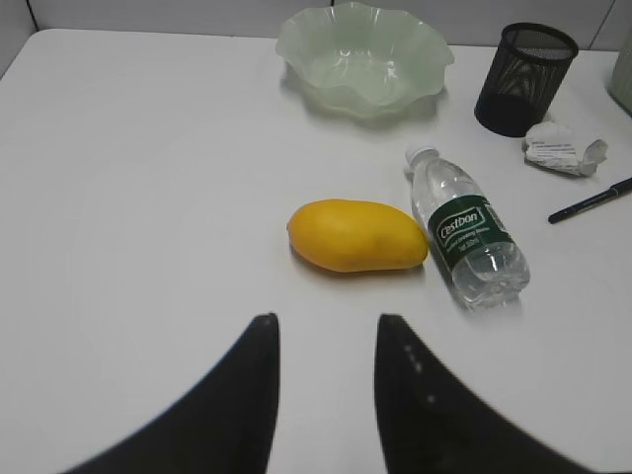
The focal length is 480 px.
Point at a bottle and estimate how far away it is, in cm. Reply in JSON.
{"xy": [488, 267], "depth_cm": 39.2}
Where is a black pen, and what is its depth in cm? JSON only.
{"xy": [617, 190], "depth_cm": 51.5}
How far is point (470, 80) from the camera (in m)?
0.65
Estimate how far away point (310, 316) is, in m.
0.40
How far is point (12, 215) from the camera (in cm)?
44.3
